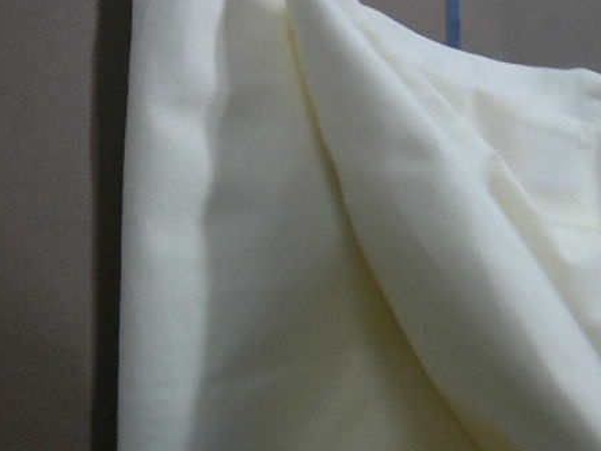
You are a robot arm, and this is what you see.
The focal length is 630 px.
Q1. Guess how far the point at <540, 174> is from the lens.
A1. 31.9 cm

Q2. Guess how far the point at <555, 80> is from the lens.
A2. 34.9 cm

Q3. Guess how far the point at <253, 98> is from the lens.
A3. 20.1 cm

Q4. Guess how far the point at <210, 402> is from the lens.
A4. 18.2 cm

